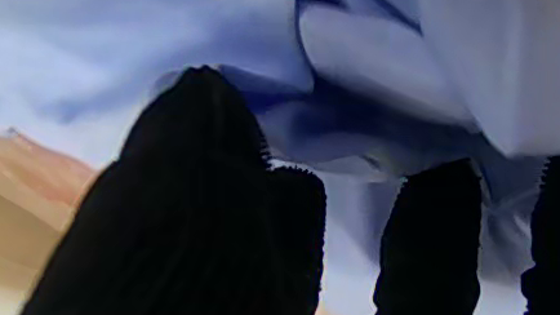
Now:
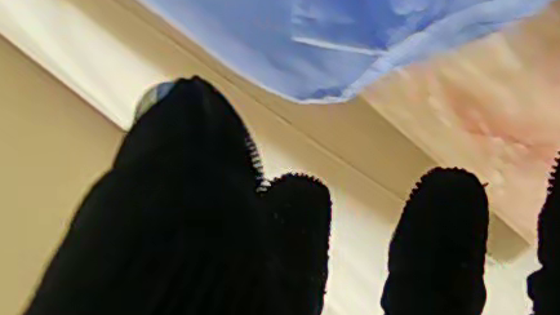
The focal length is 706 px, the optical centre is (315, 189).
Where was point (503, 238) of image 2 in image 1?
hidden
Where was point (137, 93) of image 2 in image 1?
out of view
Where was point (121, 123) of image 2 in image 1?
out of view
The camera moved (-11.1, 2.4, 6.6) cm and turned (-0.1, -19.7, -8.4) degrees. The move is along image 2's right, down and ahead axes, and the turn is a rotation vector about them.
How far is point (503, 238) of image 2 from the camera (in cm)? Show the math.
Match in image 1: hidden, so can't triangulate
Depth by eye ~ 46.8 cm
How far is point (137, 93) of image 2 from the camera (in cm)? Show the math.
Match in image 1: out of view, so can't triangulate
Depth by eye ~ 54.3 cm
